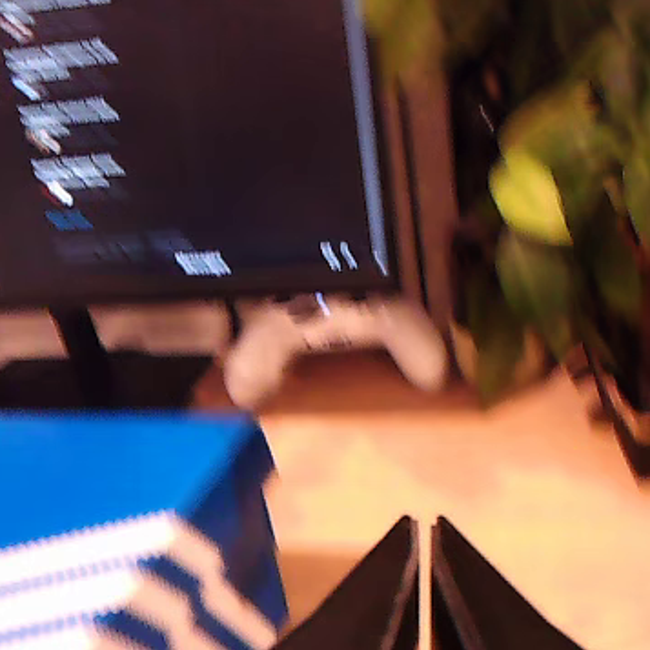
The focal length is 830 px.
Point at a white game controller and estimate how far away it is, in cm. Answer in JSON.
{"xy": [315, 325], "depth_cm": 60.0}
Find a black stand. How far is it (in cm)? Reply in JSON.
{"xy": [97, 379], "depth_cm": 63.7}
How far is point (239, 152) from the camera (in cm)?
43.7
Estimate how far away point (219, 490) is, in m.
0.319
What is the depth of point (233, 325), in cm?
65.1
